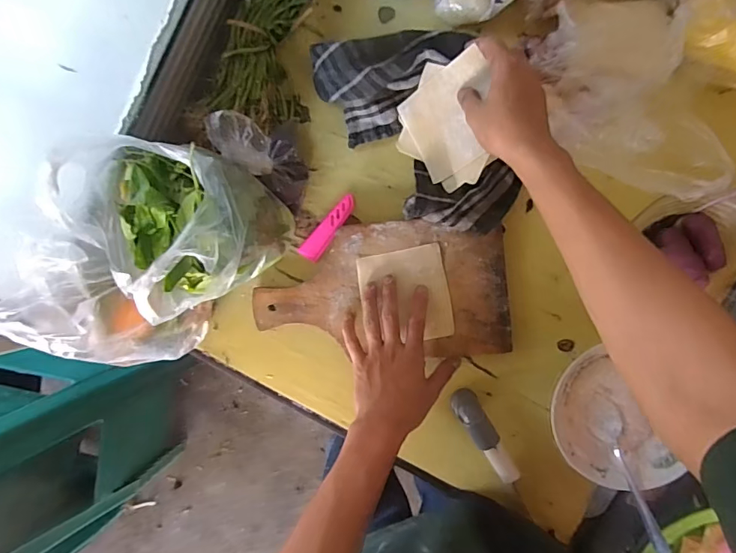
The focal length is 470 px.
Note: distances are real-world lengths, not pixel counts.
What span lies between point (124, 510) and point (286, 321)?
130.2 cm

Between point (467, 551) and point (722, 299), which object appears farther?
point (722, 299)

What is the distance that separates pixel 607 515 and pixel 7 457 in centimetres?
93.9

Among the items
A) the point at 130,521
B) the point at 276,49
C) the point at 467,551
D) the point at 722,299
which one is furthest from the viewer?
the point at 130,521

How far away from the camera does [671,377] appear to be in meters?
0.300

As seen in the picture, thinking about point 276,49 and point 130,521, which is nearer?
point 276,49

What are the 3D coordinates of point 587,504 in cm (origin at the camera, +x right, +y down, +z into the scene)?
(27.1, 28.2, 57.1)

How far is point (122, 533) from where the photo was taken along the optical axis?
4.825 ft

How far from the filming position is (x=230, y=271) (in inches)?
17.56

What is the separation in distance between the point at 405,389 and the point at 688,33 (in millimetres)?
434

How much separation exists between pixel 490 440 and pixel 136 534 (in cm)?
145.1

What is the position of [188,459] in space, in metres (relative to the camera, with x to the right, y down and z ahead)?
(-0.569, 0.580, 1.469)

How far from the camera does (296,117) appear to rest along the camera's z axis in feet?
1.877

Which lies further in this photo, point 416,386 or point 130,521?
point 130,521

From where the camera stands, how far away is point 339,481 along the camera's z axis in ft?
1.366

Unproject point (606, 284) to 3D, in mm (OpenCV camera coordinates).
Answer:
(173, 6, 341)

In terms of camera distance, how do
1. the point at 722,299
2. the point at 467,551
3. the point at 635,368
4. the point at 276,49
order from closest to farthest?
the point at 635,368 < the point at 467,551 < the point at 722,299 < the point at 276,49

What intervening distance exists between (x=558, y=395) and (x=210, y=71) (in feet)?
1.776

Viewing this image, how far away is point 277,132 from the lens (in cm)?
56.7

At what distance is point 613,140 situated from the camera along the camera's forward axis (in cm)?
49.7

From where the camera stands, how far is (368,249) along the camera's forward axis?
0.554m

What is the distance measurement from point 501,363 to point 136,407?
90.7 centimetres

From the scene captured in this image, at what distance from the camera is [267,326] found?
573mm
